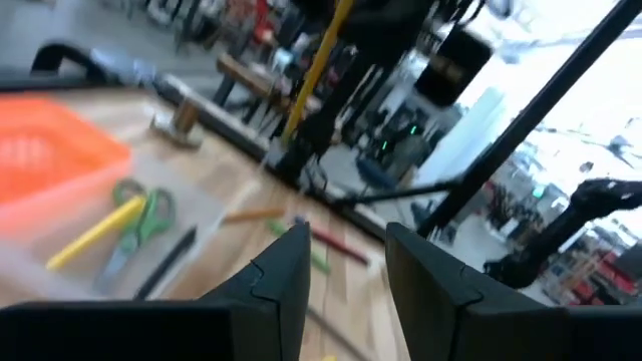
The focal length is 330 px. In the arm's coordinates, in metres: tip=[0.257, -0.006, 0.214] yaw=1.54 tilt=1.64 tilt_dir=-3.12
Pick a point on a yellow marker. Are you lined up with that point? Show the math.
Yellow marker: at (95, 233)
Where the gripper would land, going straight down: below the image
Gap right in the image ≈ -0.145 m
Gap up in the image ≈ 0.183 m
Image right, in the arm's axes = (cos(yaw), sin(yaw)) = (cos(1.54), sin(1.54)) = (0.031, 1.000)
Image up, in the arm's axes = (-sin(yaw), cos(yaw)) = (-1.000, 0.031)
Move = gap right · image right + gap up · image up = -0.145 · (0.031, 1.000) + 0.183 · (-1.000, 0.031) = (-0.187, -0.139) m
Goal = tip + move = (0.257, -0.006) + (-0.187, -0.139) = (0.070, -0.145) m
Length of the move = √((-0.187)² + (-0.139)²) = 0.233 m
Lined up (within 0.02 m)? 0.233 ≥ 0.02, so no
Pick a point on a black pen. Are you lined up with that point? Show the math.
Black pen: at (168, 263)
Where the gripper would land, going straight down: below the image
Gap right in the image ≈ -0.075 m
Gap up in the image ≈ 0.204 m
Image right, in the arm's axes = (cos(yaw), sin(yaw)) = (cos(1.54), sin(1.54)) = (0.031, 1.000)
Image up, in the arm's axes = (-sin(yaw), cos(yaw)) = (-1.000, 0.031)
Move = gap right · image right + gap up · image up = -0.075 · (0.031, 1.000) + 0.204 · (-1.000, 0.031) = (-0.206, -0.069) m
Goal = tip + move = (0.257, -0.006) + (-0.206, -0.069) = (0.051, -0.075) m
Length of the move = √((-0.206)² + (-0.069)²) = 0.217 m
Lined up (within 0.02 m)? 0.217 ≥ 0.02, so no
